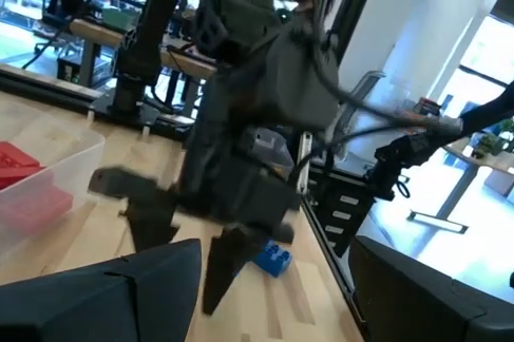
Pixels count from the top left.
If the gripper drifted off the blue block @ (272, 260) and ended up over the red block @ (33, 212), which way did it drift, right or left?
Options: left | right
left

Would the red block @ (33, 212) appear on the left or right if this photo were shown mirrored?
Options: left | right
right

